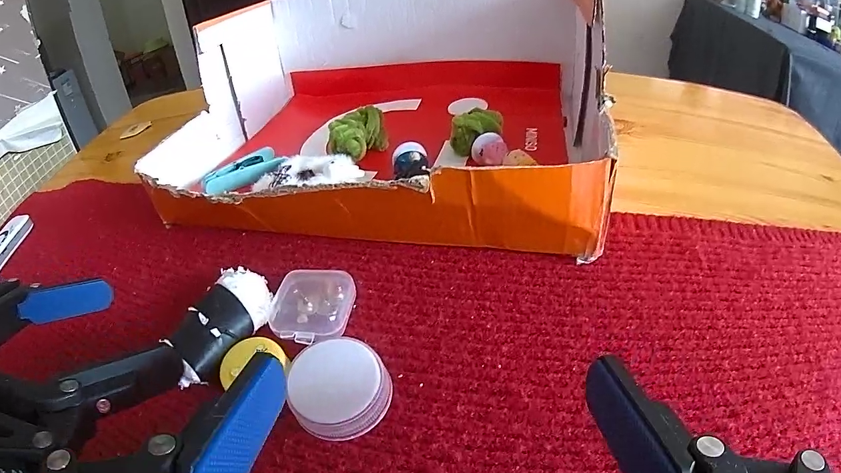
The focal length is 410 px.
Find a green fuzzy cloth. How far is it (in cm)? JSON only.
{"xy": [360, 132], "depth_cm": 25.9}
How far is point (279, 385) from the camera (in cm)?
10.6
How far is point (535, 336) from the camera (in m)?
0.159
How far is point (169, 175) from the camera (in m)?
0.244
